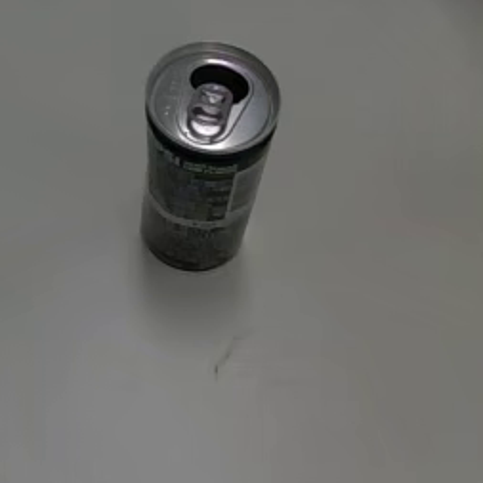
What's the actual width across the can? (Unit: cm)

4.6

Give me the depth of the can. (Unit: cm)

28.0

